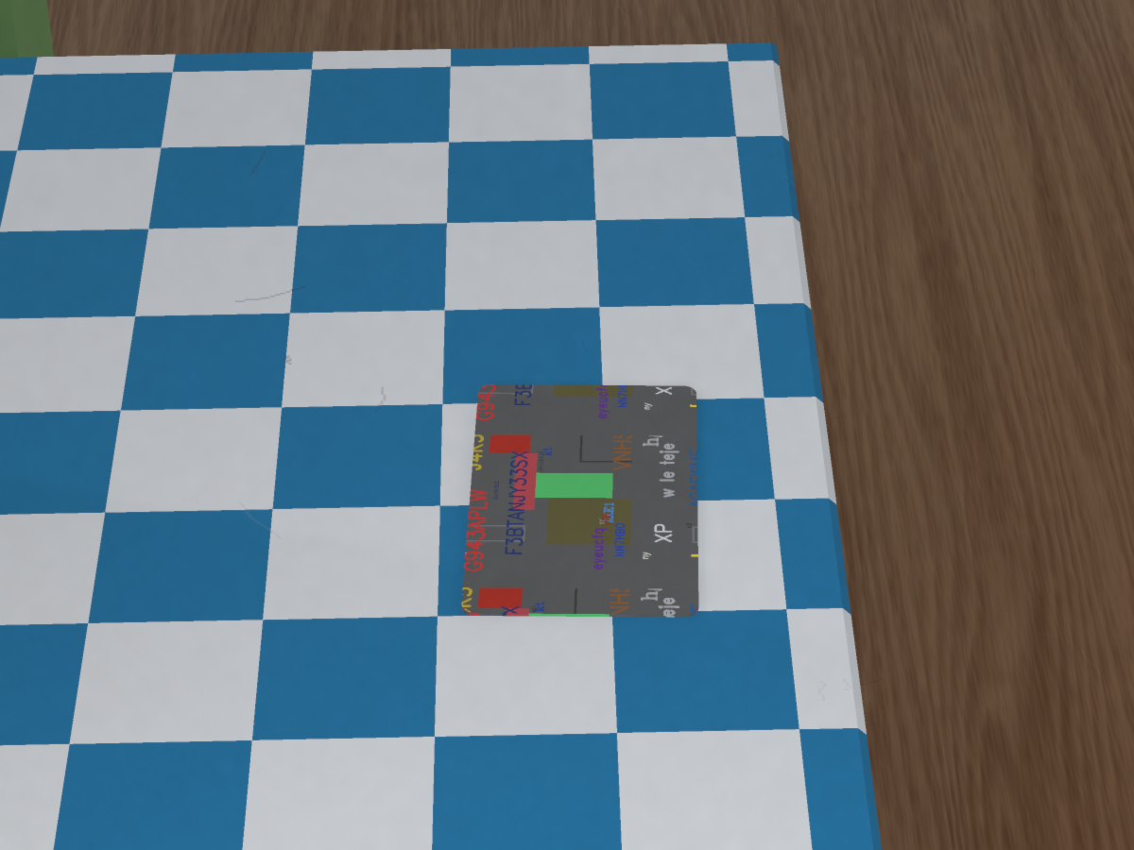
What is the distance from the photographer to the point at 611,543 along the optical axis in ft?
2.457

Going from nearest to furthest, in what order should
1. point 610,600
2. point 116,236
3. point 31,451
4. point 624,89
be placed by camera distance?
point 610,600
point 31,451
point 116,236
point 624,89

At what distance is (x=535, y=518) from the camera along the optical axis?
75.7cm

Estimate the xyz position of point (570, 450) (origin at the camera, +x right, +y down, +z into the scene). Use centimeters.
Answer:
(0.1, 0.6, 77.7)

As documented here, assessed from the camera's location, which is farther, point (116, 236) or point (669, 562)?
point (116, 236)

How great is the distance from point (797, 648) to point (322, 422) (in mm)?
140

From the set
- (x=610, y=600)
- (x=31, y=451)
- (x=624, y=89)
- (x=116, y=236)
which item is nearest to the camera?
(x=610, y=600)

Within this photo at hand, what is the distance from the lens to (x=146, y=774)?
691 mm

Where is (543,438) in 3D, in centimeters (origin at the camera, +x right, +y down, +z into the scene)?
(-0.6, 0.3, 78.0)

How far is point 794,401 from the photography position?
79.2cm

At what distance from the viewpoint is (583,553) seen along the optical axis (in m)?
0.746

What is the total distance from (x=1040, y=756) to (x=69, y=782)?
1412 mm

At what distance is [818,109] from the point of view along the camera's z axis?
2643 millimetres

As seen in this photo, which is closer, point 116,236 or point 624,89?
point 116,236

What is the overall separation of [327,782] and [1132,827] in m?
1.368

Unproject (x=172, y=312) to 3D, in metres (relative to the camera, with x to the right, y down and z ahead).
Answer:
(-0.101, -0.029, 0.825)

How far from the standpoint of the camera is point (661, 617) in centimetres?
72.9

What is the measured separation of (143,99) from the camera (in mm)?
907

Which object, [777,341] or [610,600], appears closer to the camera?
[610,600]

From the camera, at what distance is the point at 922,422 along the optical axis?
230.9 cm

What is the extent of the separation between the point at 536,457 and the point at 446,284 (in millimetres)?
77

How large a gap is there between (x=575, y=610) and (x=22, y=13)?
1.460 metres

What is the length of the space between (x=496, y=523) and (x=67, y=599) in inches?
3.98
